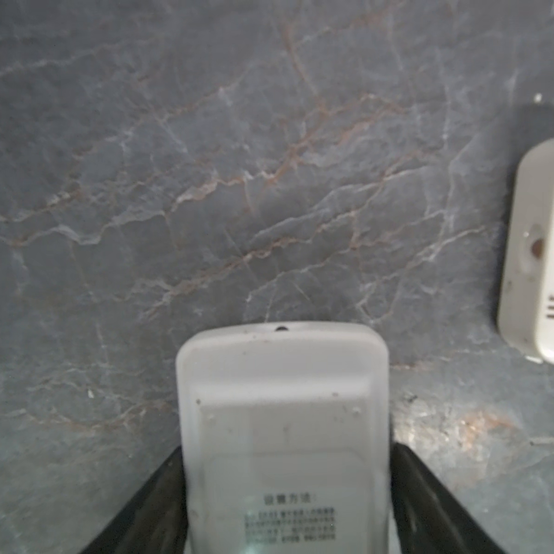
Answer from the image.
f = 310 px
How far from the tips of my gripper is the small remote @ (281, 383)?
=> Approximately 0.035 meters
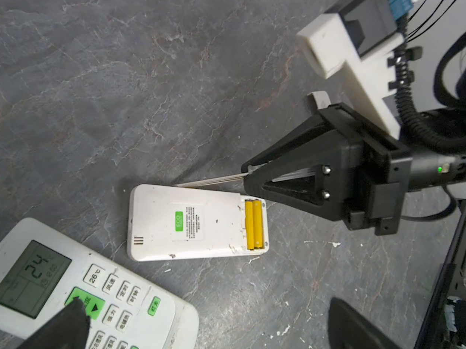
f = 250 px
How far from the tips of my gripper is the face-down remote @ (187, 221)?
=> Approximately 0.115 meters
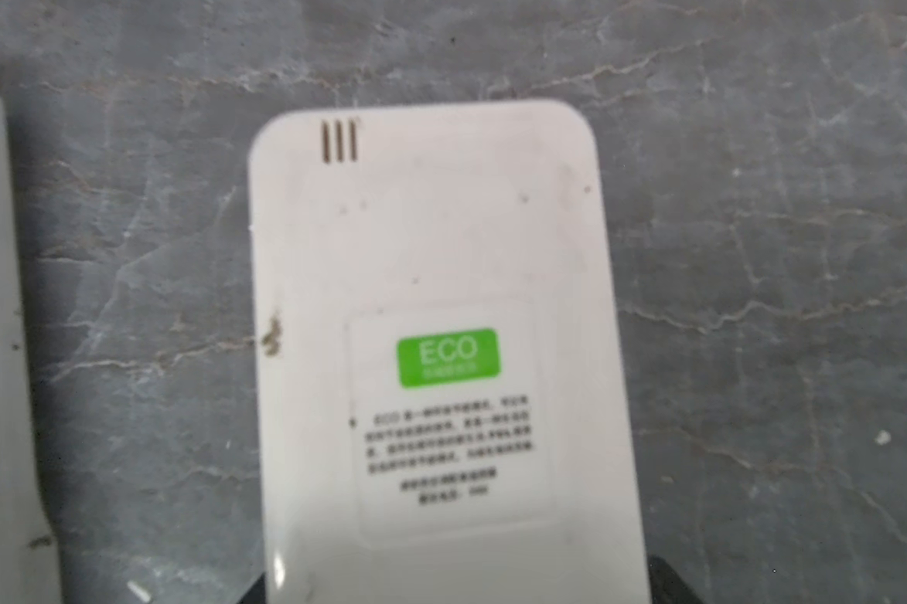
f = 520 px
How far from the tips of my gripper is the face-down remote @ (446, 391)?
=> Approximately 0.041 meters
